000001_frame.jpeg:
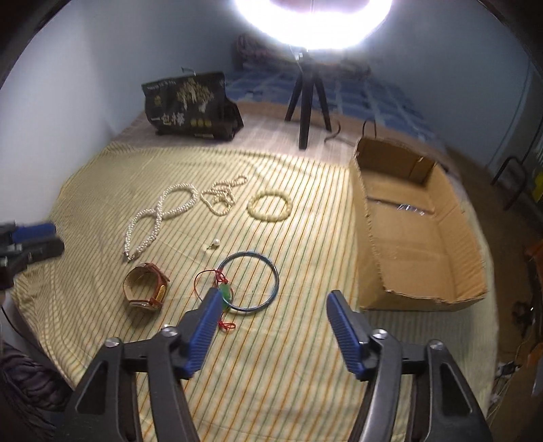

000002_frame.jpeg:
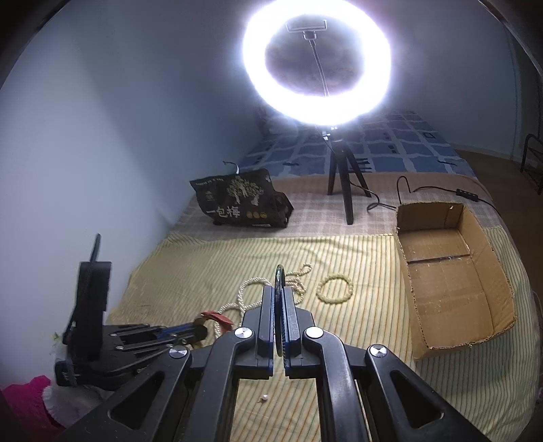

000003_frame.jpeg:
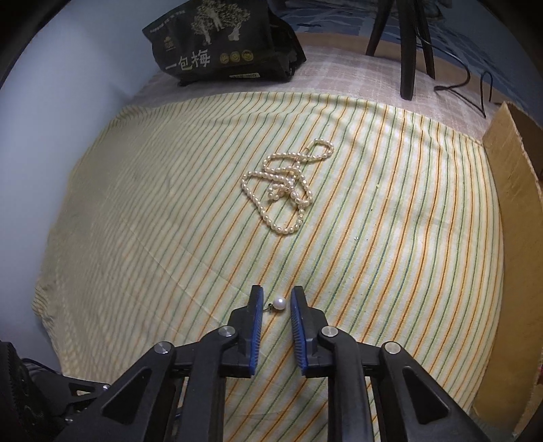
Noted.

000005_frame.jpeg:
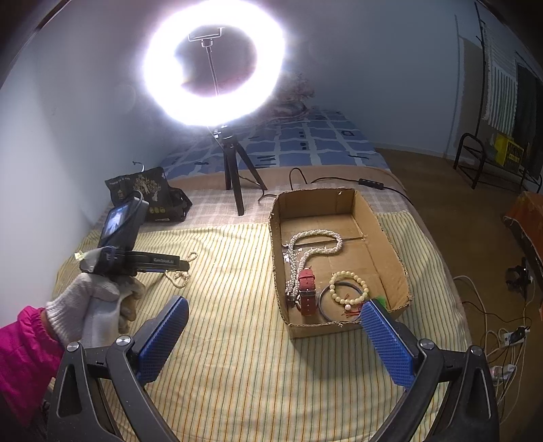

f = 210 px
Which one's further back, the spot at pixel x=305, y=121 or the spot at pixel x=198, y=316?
The spot at pixel x=305, y=121.
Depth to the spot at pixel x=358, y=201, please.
Approximately 15.0 in.
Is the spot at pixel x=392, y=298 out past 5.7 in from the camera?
Yes
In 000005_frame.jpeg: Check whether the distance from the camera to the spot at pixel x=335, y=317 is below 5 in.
No
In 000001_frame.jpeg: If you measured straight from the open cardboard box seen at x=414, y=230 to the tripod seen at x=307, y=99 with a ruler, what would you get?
Around 11.6 in, point to point.
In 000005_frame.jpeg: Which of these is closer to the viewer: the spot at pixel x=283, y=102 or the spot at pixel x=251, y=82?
The nearer one is the spot at pixel x=251, y=82.
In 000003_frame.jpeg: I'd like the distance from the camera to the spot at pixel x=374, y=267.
Somewhere near 4.5 in.
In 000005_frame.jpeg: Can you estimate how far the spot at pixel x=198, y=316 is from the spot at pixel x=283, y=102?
Around 43.2 in, point to point.
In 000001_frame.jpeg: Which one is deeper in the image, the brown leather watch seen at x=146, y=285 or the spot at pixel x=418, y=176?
The spot at pixel x=418, y=176 is the more distant one.
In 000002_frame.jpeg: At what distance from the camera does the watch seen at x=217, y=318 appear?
The watch seen at x=217, y=318 sits about 8.1 in away.
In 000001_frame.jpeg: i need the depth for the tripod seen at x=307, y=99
It's about 12.9 in away.
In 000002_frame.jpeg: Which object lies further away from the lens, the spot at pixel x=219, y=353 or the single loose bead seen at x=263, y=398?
Looks like the single loose bead seen at x=263, y=398.
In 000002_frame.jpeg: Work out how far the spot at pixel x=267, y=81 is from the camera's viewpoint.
11.9 in from the camera.
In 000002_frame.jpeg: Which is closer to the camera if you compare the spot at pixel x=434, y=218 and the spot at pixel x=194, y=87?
It's the spot at pixel x=434, y=218.
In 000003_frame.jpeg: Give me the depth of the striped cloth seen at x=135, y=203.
It's about 7.3 in away.
